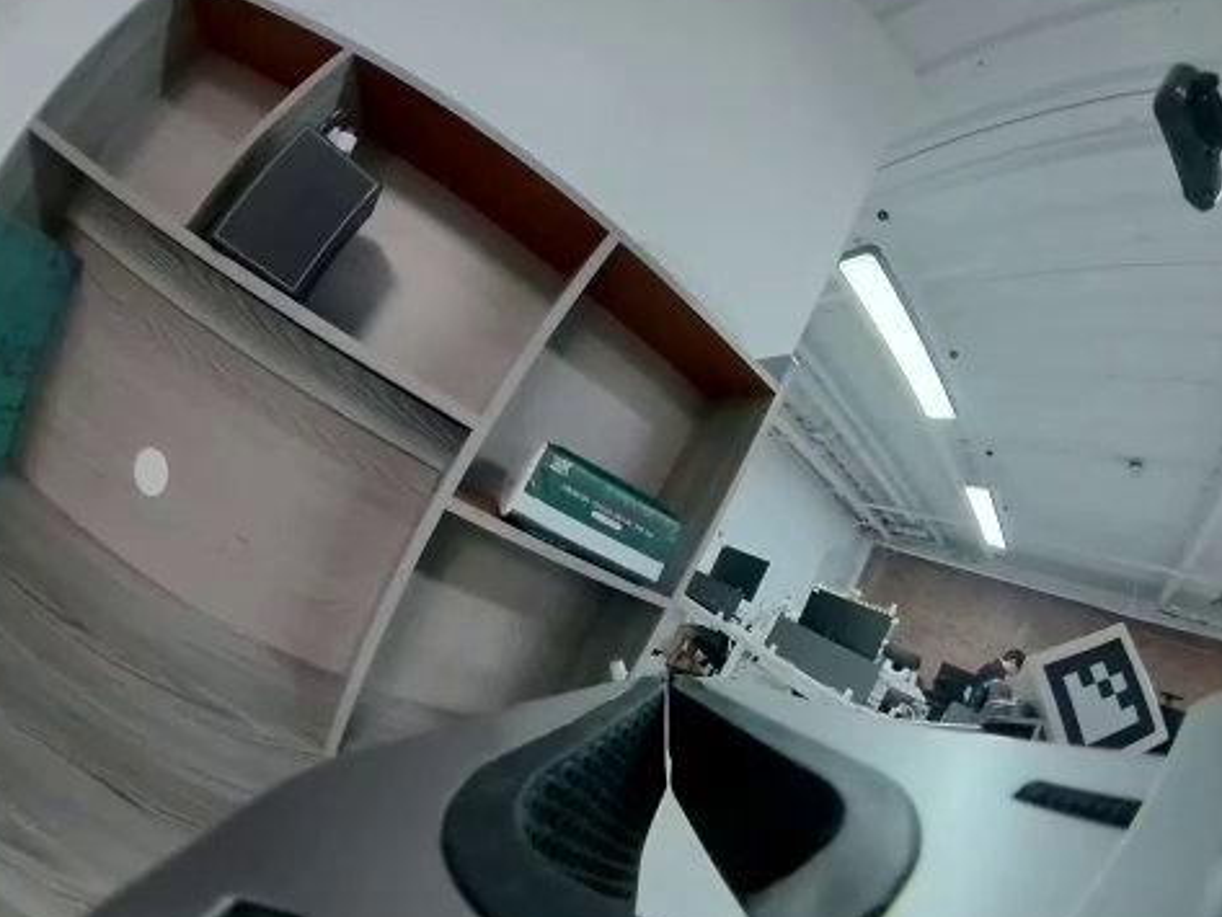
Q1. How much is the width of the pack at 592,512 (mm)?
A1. 79

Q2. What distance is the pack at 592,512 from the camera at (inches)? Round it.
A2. 13

